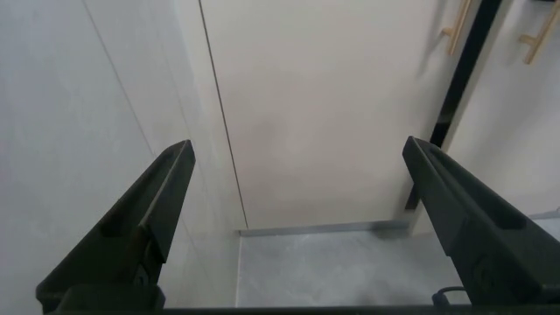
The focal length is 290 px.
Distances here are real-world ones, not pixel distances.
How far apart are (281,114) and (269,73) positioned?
0.303 ft

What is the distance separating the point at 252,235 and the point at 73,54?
704 millimetres

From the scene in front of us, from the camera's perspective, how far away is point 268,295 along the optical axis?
0.73 meters

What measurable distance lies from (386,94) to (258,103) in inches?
9.98

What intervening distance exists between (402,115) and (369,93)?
0.314 feet

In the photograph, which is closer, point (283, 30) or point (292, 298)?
point (283, 30)

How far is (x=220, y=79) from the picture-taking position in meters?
0.54

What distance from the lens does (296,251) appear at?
81.4 centimetres

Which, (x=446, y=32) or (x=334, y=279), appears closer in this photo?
(x=446, y=32)

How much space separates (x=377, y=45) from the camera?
0.50 meters

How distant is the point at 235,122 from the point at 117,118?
13.43 inches

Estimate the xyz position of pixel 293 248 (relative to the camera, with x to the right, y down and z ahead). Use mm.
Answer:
(39, 249, 820)

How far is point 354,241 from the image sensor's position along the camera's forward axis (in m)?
0.83

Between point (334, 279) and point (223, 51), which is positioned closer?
point (223, 51)

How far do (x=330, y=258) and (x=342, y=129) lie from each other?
1.272ft

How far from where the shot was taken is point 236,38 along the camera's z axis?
0.49 meters

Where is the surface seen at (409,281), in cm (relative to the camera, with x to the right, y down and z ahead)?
(34.3, 31.7, 75.0)

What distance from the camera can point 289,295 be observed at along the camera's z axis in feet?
2.39

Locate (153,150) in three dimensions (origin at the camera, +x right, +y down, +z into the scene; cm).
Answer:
(-15.1, -1.2, 34.2)

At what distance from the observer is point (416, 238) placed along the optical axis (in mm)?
852

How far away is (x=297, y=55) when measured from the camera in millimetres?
510
